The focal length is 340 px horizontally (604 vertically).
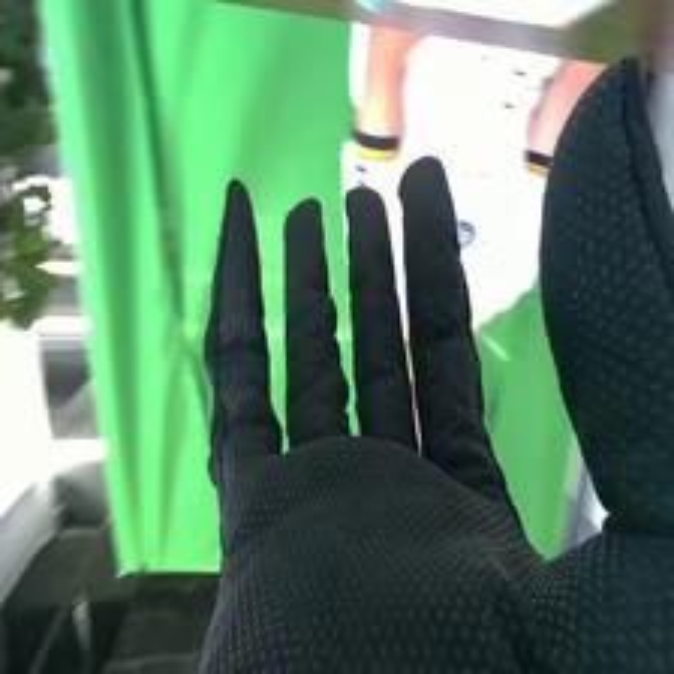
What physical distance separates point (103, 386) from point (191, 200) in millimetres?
457

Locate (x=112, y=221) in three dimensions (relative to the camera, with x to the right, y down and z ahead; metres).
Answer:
(-0.698, -0.196, 1.035)

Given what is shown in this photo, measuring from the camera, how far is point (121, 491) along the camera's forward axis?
47.48 inches

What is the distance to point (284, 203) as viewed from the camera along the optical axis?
114.9cm

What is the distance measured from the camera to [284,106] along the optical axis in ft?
3.649

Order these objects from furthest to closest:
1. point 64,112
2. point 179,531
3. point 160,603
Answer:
point 160,603 > point 179,531 > point 64,112

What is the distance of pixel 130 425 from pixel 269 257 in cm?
60.4

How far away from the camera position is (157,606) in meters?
2.530

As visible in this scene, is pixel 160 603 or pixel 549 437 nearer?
pixel 549 437

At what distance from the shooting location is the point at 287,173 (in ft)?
3.739

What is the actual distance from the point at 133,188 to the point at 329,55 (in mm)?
661

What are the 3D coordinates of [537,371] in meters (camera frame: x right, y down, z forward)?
(0.789, 0.083, 1.355)

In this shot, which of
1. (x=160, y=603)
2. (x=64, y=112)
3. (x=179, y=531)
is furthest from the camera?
(x=160, y=603)

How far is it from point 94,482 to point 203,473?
84.05 inches

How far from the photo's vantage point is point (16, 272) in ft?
5.761

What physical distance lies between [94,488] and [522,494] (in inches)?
124.38

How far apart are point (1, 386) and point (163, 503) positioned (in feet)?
6.402

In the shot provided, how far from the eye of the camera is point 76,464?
276.5 cm

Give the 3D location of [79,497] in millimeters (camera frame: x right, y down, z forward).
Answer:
(-2169, 765, 2804)

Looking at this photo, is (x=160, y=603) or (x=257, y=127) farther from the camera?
(x=160, y=603)

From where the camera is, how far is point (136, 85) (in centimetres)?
100.0

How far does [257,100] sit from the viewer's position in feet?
3.579
